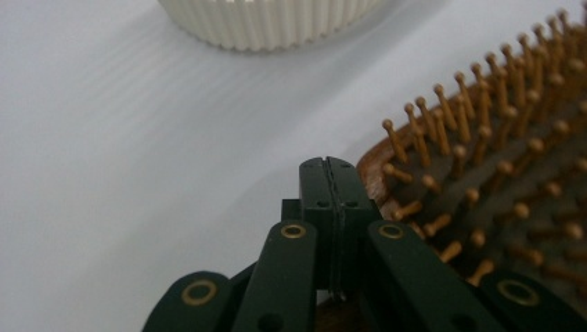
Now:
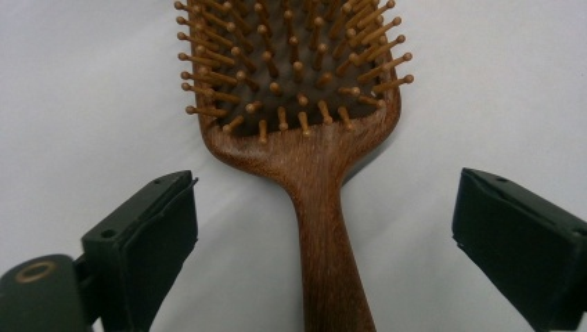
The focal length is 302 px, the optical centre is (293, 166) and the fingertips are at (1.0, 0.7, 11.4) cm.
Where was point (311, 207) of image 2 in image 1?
out of view
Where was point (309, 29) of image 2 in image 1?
[549, 136]
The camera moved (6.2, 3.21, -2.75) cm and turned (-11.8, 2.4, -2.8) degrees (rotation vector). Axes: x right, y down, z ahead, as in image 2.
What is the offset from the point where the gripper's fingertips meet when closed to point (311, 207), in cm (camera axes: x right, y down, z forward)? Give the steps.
Match in image 1: out of view, so can't triangulate
Depth: about 11.0 cm
Right of the camera = (x - centre x) * depth / focal length = (311 - 293) * 11.0 / 302 = 0.7 cm
Down from the camera = (y - centre y) * depth / focal length = (207 - 166) * 11.0 / 302 = 1.5 cm
From the fingertips = (right, down, depth) - fingertips = (0.7, 1.5, 11.0) - (1.0, 0.7, 11.4) = (-0.3, 0.8, -0.4) cm
Between the fingers? yes
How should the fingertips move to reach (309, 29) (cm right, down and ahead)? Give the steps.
Match in image 1: (549, 136)
Lens distortion: small
With the camera's turn undone = (549, 136) rotated by (11.8, -2.4, 2.8) degrees = (540, 86)
Disparity in x = 540 - 309 = 231 px
Pixels from centre = 540 - 293 = 247 px
Depth = (focal length * move right - pixels from centre * move ahead) / disparity = (302 * 6.2 - 247 * (-2.75)) / 231 = (1872.4 - (-679.25)) / 231 = 2551.65 / 231 = 11.0 cm
Right of the camera = (x - centre x) * depth / focal length = (309 - 293) * 11.0 / 302 = 0.6 cm
Down from the camera = (y - centre y) * depth / focal length = (29 - 166) * 11.0 / 302 = -5.0 cm
From the fingertips = (right, down, depth) - fingertips = (0.6, -5.0, 11.0) - (1.0, 0.7, 11.4) = (-0.4, -5.7, -0.4) cm
Between the fingers? no
